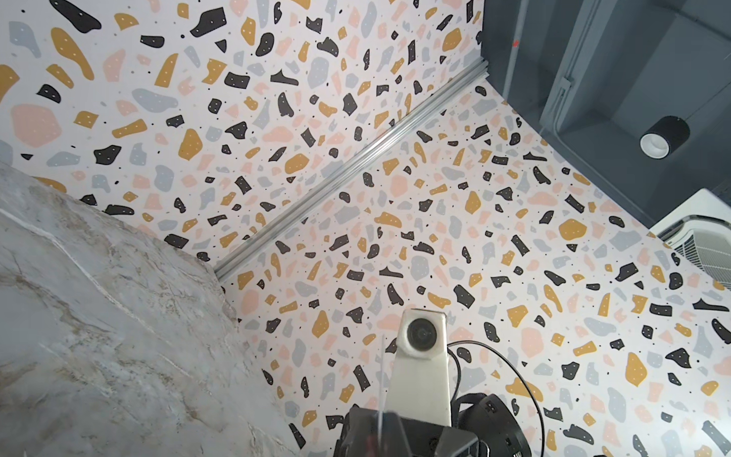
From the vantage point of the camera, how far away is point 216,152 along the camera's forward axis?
0.700 meters

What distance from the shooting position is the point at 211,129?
664mm

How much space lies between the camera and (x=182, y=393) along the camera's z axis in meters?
0.496

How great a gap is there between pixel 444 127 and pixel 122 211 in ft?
2.592

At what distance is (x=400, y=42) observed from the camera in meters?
0.779

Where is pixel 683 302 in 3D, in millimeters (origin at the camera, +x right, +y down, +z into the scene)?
(697, 151, 715)

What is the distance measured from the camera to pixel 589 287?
2.530 feet

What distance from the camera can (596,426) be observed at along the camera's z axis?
66.9 centimetres

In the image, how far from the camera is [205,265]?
85.3 cm

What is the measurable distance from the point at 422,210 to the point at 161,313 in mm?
615

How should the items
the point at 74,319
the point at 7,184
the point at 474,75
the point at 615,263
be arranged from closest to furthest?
1. the point at 74,319
2. the point at 7,184
3. the point at 615,263
4. the point at 474,75

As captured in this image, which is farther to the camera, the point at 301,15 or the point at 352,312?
the point at 352,312

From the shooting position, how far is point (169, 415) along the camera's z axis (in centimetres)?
44.8

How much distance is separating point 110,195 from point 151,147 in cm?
11.2

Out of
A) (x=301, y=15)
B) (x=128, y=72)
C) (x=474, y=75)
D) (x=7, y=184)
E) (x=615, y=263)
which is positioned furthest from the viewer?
(x=474, y=75)

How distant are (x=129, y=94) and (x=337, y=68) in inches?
14.71

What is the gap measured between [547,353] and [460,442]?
66.1cm

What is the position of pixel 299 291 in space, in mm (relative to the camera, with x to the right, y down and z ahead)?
(-170, 155, 894)

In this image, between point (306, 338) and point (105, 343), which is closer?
point (105, 343)

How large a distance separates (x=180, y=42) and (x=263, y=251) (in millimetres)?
529

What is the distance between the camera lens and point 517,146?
91.8 cm

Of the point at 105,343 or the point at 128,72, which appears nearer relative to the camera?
the point at 105,343

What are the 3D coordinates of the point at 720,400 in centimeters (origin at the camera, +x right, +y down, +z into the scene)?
(69.5, 31.3, 63.0)
